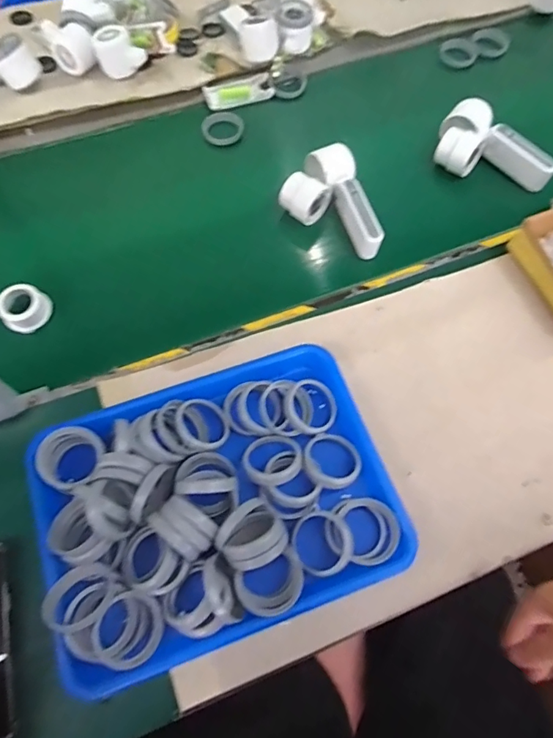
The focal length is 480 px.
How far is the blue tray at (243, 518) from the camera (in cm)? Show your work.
Edge pixels: (41, 617), (386, 471)
True span ≈ 35.8 cm
Span in pixels = √((386 - 41)² + (617 - 471)²) = 375 px
Depth = focal length × true span / span in pixels = 480 × 35.8 / 375 = 45.8 cm
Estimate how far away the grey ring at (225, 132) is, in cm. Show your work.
Edge pixels: (200, 128), (244, 128)
True span ≈ 6.5 cm
Span in pixels = 244 - 200 = 44 px
Depth = focal length × true span / span in pixels = 480 × 6.5 / 44 = 70.9 cm
